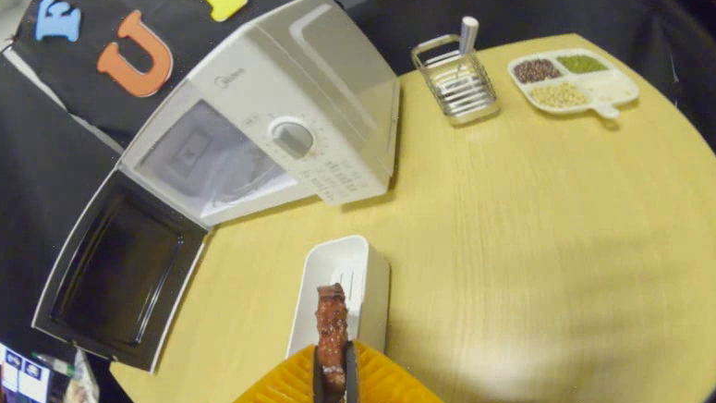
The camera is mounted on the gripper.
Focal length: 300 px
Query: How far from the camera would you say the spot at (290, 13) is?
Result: It's roughly 25.4 cm from the lens.
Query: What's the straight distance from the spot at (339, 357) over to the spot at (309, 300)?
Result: About 14.7 cm, straight-line.
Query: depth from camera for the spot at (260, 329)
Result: That's 31.0 cm.
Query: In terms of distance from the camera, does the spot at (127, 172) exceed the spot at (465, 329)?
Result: Yes.
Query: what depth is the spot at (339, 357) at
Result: I'd say 11.5 cm.
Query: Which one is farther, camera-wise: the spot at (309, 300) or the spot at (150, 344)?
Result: It would be the spot at (150, 344).
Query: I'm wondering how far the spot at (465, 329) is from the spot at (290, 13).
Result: Looks like 37.6 cm.
